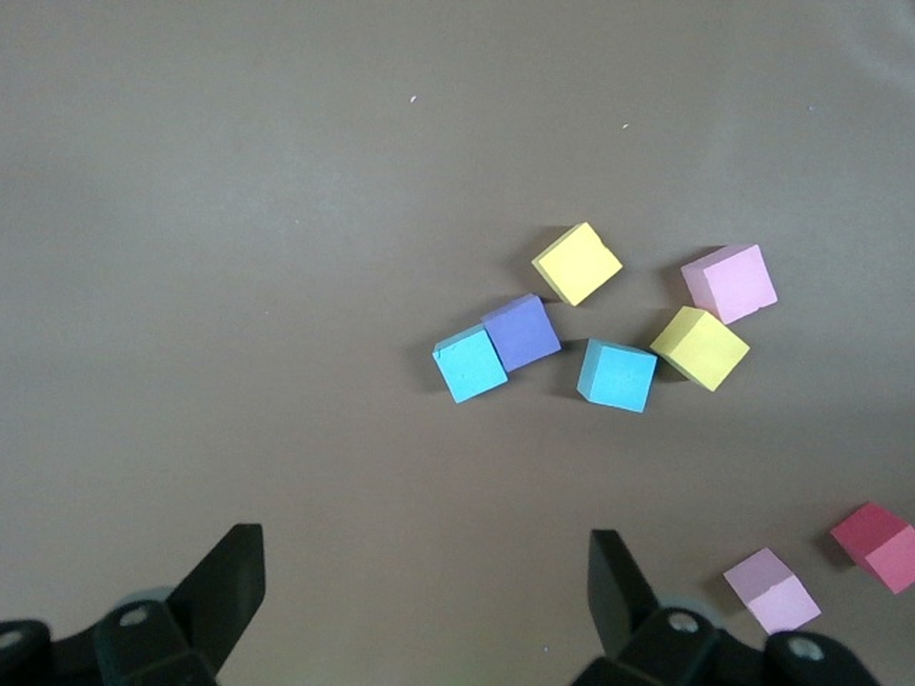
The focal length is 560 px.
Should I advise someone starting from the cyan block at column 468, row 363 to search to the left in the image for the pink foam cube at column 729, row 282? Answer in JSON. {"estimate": "no"}
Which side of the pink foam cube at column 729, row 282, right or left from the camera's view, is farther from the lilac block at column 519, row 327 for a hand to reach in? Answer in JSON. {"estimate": "right"}
